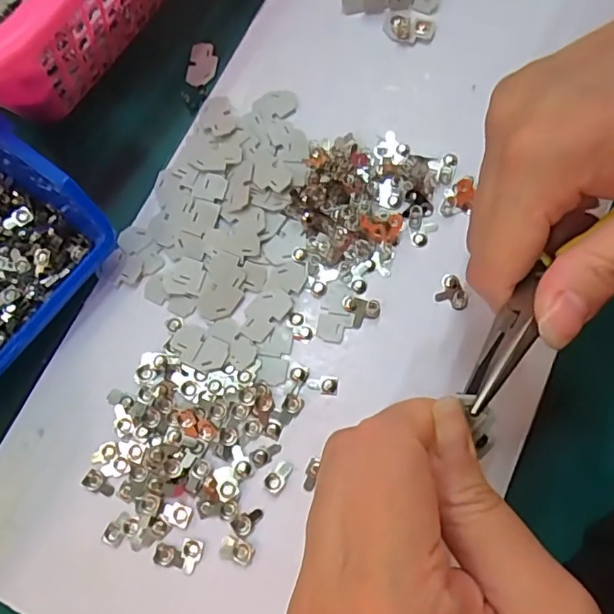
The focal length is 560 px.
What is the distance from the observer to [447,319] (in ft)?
0.823

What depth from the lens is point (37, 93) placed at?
27.5 centimetres

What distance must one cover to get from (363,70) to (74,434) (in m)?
0.230

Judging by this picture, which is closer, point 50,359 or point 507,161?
point 507,161

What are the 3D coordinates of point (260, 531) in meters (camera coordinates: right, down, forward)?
(-0.019, 0.093, 0.229)

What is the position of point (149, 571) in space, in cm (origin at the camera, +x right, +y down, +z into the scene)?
(-6.4, 10.8, 22.7)

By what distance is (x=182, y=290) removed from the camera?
0.258 meters

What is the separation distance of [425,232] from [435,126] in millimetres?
58

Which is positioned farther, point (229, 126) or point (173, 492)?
point (229, 126)

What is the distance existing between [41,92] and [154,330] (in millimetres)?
134

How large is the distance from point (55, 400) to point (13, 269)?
70 millimetres

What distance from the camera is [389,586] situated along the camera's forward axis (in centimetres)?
12.4

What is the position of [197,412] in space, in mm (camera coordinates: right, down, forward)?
(-48, 46, 242)

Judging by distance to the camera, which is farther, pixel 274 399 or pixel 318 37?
pixel 318 37

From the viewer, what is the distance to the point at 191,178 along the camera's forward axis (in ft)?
0.897

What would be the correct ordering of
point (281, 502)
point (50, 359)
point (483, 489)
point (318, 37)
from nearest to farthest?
point (483, 489)
point (281, 502)
point (50, 359)
point (318, 37)

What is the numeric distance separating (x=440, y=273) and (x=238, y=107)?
135 mm

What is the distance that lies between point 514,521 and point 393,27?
9.99 inches

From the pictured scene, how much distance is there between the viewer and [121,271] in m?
0.264

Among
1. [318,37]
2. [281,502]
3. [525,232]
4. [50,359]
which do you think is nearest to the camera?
[525,232]

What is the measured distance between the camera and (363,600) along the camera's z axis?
12.5cm

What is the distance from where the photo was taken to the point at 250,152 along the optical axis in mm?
276

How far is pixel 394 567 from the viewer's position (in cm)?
12.6
